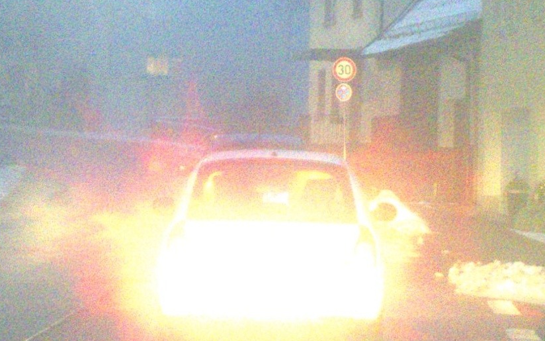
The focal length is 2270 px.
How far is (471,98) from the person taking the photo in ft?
161

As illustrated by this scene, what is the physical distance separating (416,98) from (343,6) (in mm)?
2937

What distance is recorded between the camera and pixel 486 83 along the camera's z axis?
152 ft

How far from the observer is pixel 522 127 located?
45806 mm

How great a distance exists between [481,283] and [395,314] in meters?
8.21

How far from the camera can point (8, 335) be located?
16.7m

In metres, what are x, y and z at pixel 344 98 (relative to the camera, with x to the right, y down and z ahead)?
(1.80, -1.78, 56.70)

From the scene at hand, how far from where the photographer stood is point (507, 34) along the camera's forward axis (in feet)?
149

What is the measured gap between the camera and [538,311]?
22.0 m

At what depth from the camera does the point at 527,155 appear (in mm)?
46022

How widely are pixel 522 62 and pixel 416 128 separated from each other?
506 inches

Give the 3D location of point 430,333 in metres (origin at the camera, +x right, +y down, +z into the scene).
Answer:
(1.26, 1.29, 18.11)

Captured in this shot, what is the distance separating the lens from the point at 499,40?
151 ft

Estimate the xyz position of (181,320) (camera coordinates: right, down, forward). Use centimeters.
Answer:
(-61, 100, 1513)

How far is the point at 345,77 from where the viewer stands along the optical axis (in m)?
56.6
